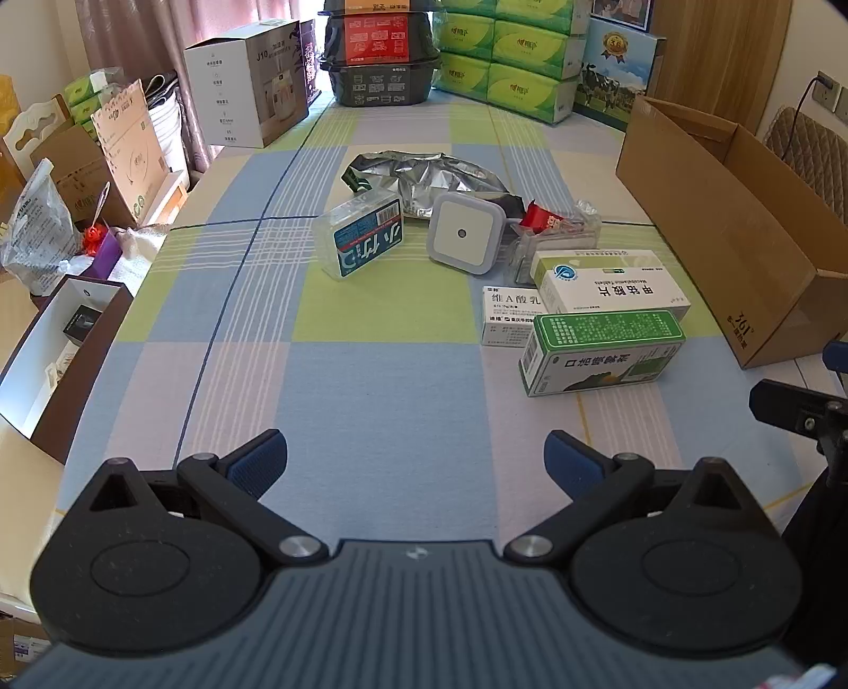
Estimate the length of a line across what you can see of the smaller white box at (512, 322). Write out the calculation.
Physical span ~ 4.6 cm
Opposite edges: (511, 347), (514, 287)
Apparent span = sqrt((514 - 511)**2 + (347 - 287)**2) = 60 px
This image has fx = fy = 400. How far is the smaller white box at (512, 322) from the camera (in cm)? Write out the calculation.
Distance = focal length * physical span / apparent span = 400 * 4.6 / 60 = 30.7 cm
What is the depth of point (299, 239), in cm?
38.0
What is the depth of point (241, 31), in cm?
39.3
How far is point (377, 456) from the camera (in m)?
0.25
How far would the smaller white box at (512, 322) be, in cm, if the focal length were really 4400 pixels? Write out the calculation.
Distance = focal length * physical span / apparent span = 4400 * 4.6 / 60 = 337.3 cm
